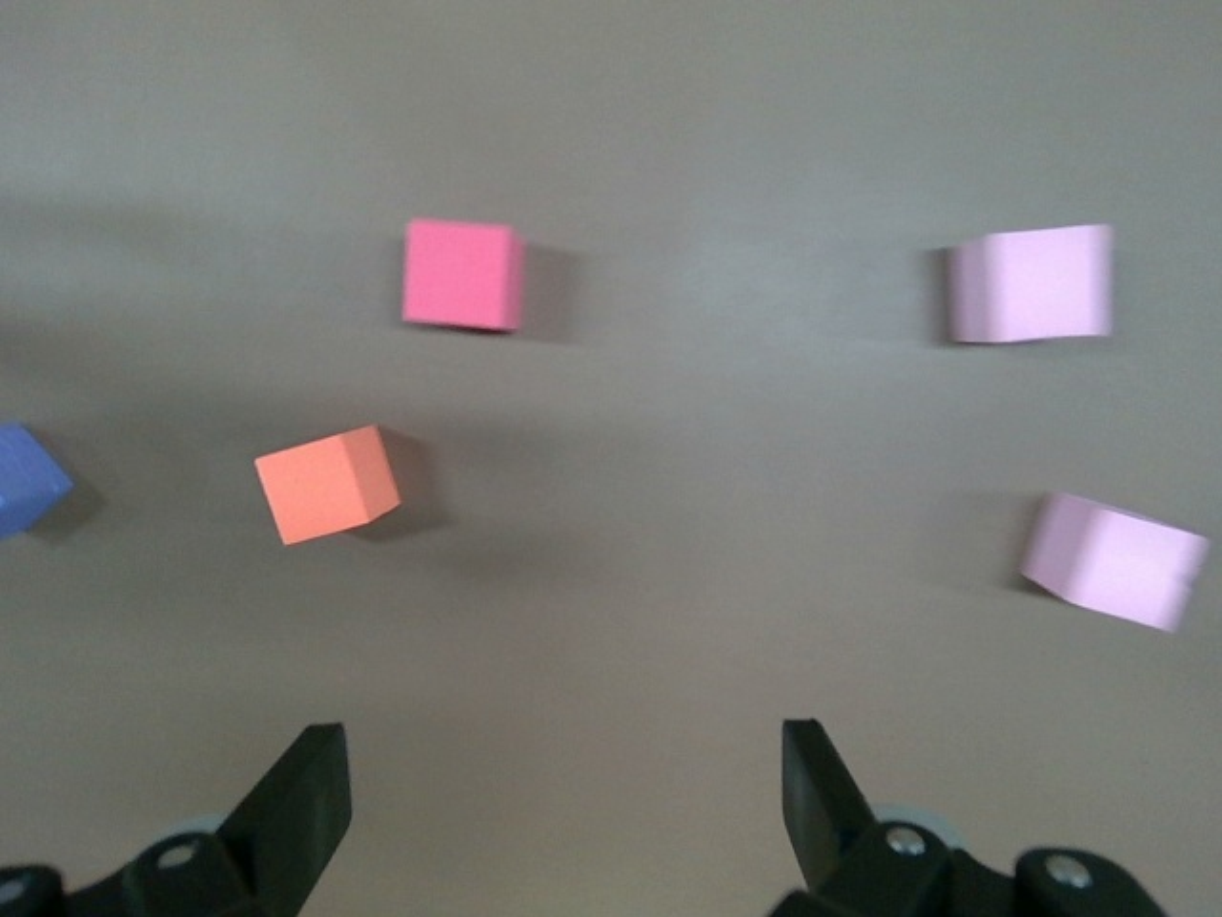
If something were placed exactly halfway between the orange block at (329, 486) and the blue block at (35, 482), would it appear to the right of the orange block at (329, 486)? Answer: No
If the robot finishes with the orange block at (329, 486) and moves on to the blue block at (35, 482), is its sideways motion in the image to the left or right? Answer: Left
